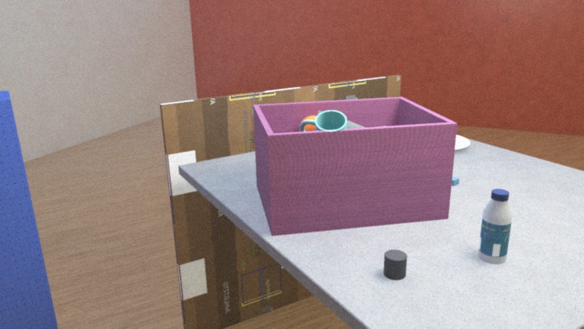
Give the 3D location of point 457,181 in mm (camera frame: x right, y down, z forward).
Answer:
(436, 46, 1277)

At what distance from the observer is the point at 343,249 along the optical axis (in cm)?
96.2

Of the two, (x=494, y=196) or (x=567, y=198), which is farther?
(x=567, y=198)

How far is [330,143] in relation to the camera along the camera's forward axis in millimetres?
979

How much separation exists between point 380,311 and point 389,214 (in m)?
0.320

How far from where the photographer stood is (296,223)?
3.357ft

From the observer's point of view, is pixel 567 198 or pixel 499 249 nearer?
pixel 499 249

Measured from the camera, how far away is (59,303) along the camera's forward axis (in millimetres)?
1997

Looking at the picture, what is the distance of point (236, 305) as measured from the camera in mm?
1830

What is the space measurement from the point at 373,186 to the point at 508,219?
0.889ft

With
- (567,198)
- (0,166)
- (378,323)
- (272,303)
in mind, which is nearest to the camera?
(378,323)

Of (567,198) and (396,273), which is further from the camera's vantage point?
(567,198)

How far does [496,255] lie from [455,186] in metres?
0.398

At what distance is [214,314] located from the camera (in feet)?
5.863

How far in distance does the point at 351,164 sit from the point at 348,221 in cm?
12.9

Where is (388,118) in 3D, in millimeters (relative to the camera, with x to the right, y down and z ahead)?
(257, -123, 1294)

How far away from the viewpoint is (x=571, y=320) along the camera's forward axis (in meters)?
0.740

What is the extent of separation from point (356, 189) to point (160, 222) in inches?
75.66

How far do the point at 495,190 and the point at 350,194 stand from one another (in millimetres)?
284

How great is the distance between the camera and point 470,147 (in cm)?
159.8

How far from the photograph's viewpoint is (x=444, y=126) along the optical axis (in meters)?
1.012

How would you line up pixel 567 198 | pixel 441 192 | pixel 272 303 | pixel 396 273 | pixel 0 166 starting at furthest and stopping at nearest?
pixel 272 303, pixel 0 166, pixel 567 198, pixel 441 192, pixel 396 273

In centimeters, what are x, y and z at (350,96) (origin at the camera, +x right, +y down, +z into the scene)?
(22.1, -25.9, 183.7)
